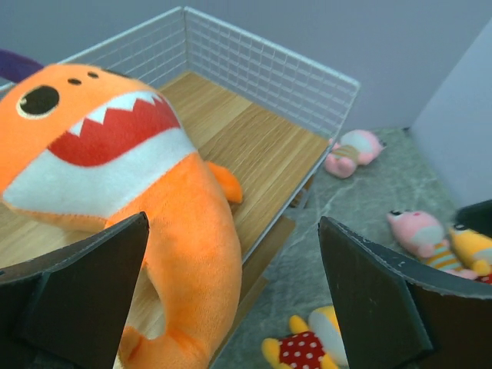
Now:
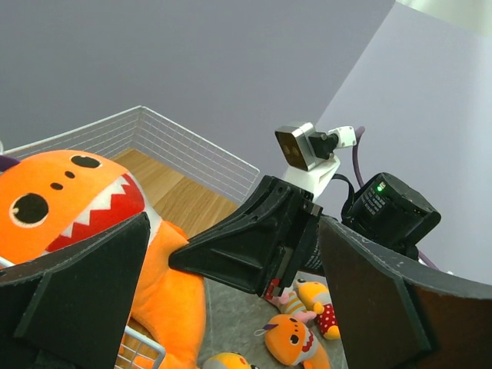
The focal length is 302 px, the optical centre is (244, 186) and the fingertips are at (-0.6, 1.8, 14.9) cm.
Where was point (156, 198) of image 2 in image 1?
[203, 139]
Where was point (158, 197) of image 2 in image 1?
[206, 138]
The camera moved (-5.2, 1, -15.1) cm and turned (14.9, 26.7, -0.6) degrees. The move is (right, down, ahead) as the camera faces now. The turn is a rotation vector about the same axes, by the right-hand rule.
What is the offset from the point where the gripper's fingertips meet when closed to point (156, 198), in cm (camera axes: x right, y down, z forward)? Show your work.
Same point in image 1: (203, 139)
Lens distortion: small
Corrected for the turn = (203, 139) rotated by (-14.9, -26.7, 0.6) degrees = (37, 217)
Disparity in x = 37 - 156 = -119 px
Pixels from centre = 37 - 244 = -207 px
Depth = (focal length * move right - pixels from centre * move ahead) / disparity = (302 * (-5.2) - (-207) * (-15.1)) / (-119) = (-1570.4 - 3125.7) / (-119) = -4696.1 / (-119) = 39.5 cm
Right of the camera = (x - centre x) * depth / focal length = (156 - 244) * 39.5 / 302 = -11.5 cm
Down from the camera = (y - centre y) * depth / focal length = (198 - 186) * 39.5 / 302 = 1.6 cm
Offset = (right, down, depth) - fingertips = (-11.5, 1.6, 39.5) - (-0.6, 1.8, 14.9) = (-10.9, -0.2, 24.6) cm
Between the fingers? no
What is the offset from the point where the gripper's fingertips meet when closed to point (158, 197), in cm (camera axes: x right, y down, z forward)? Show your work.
Same point in image 1: (206, 138)
Lens distortion: small
Corrected for the turn = (206, 138) rotated by (-14.9, -26.7, 0.6) degrees = (42, 216)
Disparity in x = 42 - 158 = -116 px
Pixels from centre = 42 - 244 = -202 px
Depth = (focal length * move right - pixels from centre * move ahead) / disparity = (302 * (-5.2) - (-202) * (-15.1)) / (-116) = (-1570.4 - 3050.2) / (-116) = -4620.6 / (-116) = 39.8 cm
Right of the camera = (x - centre x) * depth / focal length = (158 - 244) * 39.8 / 302 = -11.3 cm
Down from the camera = (y - centre y) * depth / focal length = (197 - 186) * 39.8 / 302 = 1.4 cm
Offset = (right, down, depth) - fingertips = (-11.3, 1.4, 39.8) - (-0.6, 1.8, 14.9) = (-10.7, -0.4, 24.9) cm
Between the fingers? no
